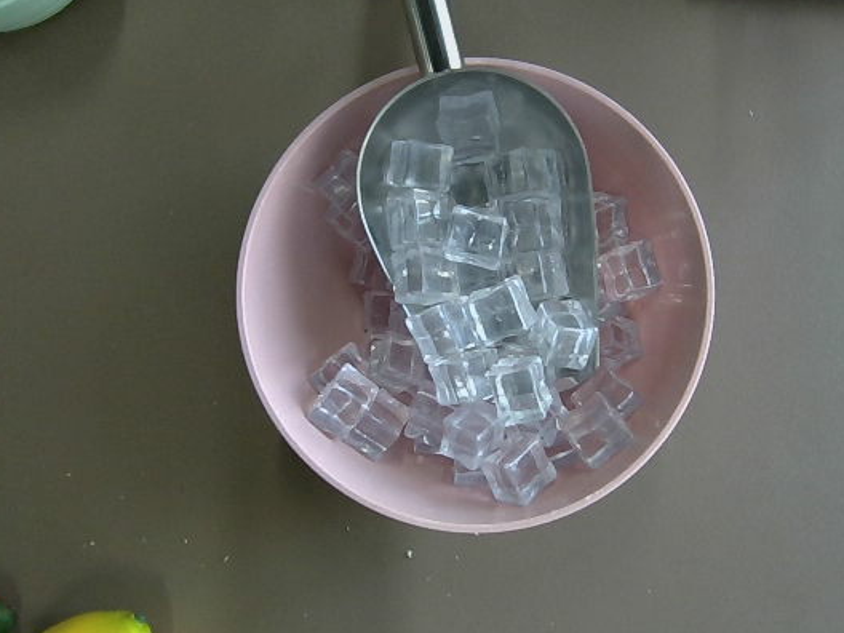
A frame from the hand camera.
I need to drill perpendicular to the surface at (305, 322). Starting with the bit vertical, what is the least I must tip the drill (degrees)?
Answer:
67
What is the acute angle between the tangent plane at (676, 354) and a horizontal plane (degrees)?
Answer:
79
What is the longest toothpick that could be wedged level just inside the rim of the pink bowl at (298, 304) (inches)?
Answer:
7.5
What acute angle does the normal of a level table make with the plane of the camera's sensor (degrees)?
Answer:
83
